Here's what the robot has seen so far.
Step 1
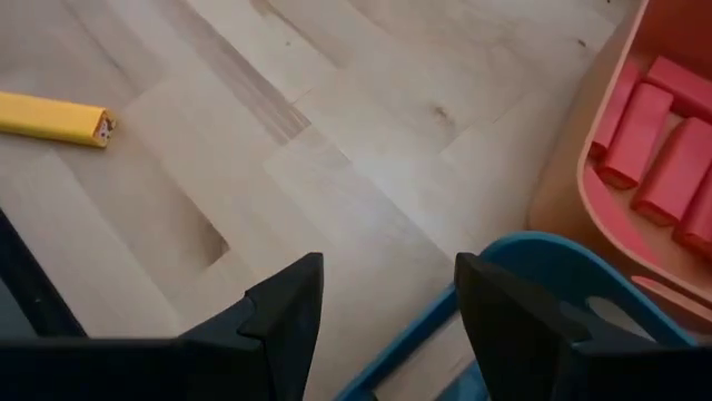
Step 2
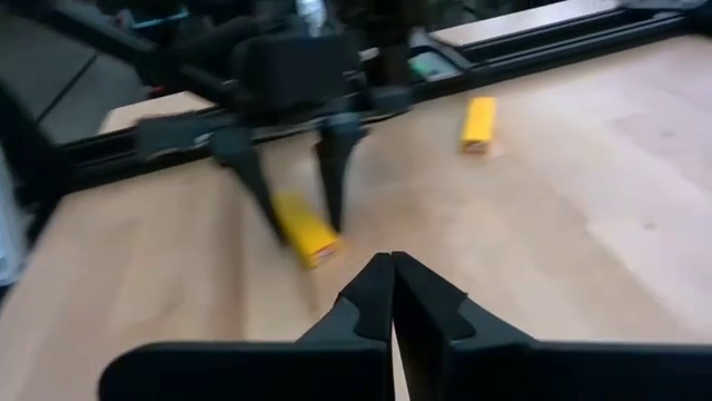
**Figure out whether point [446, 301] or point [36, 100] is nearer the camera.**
It's point [446, 301].

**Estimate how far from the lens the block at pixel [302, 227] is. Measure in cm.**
25.7cm, roughly.

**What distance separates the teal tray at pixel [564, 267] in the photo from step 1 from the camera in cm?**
Roughly 15.1cm from the viewpoint.

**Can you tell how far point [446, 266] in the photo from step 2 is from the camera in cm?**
23.4cm or so.

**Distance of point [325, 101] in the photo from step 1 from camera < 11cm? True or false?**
False.

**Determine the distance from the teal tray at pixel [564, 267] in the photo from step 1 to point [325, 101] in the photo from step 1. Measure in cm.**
Somewhere around 17.9cm.

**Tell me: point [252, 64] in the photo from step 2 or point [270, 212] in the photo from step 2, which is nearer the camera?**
Point [252, 64] in the photo from step 2.

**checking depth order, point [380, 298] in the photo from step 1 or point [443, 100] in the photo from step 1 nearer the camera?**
Point [380, 298] in the photo from step 1 is nearer the lens.

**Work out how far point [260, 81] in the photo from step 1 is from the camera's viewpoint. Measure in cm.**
The depth is 25.7cm.

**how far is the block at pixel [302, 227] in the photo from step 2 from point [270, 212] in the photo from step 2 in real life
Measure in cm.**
Roughly 2.6cm in a straight line.

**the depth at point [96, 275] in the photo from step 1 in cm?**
Looks like 21.2cm.

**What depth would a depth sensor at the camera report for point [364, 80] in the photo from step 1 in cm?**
Looks like 25.9cm.

